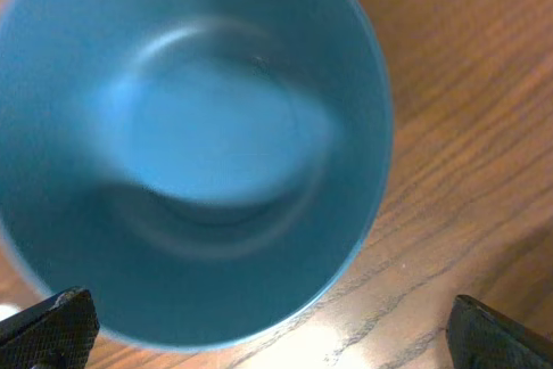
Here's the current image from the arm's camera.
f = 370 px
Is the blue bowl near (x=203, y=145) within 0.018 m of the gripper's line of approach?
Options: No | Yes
No

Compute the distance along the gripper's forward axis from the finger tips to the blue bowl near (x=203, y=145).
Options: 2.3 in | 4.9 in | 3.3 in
4.9 in

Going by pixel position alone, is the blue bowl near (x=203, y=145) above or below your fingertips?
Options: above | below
above

